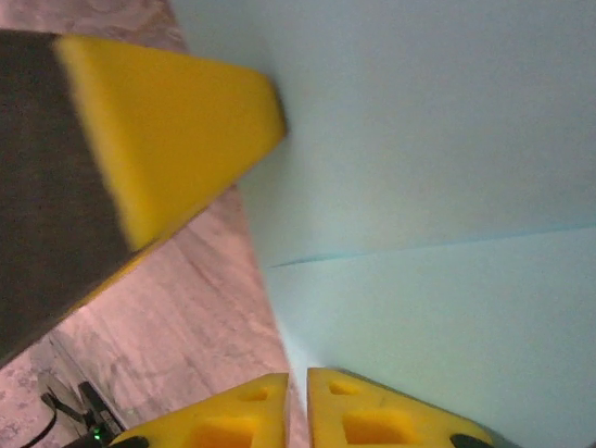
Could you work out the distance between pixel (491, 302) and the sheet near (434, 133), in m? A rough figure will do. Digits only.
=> 0.03
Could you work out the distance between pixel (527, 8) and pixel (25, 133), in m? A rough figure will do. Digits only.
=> 0.07
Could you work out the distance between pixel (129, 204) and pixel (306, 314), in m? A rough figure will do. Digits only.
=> 0.05
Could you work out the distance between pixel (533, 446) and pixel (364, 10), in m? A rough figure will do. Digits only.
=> 0.08
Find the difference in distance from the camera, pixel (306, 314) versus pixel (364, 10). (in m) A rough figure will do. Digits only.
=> 0.04
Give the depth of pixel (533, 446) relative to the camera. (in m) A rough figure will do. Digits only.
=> 0.07
